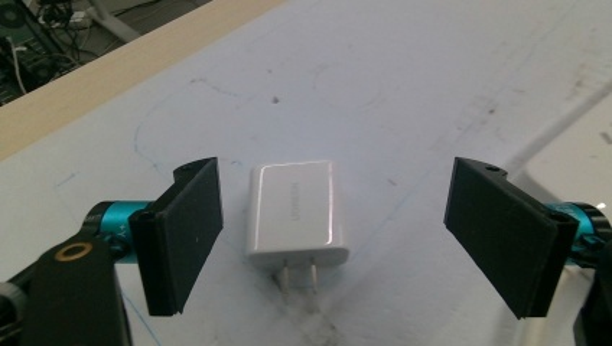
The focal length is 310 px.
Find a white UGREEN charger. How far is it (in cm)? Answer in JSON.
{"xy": [296, 237], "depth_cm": 13.9}
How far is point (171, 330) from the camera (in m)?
0.14
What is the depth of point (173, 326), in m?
0.15
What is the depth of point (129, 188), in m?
0.19
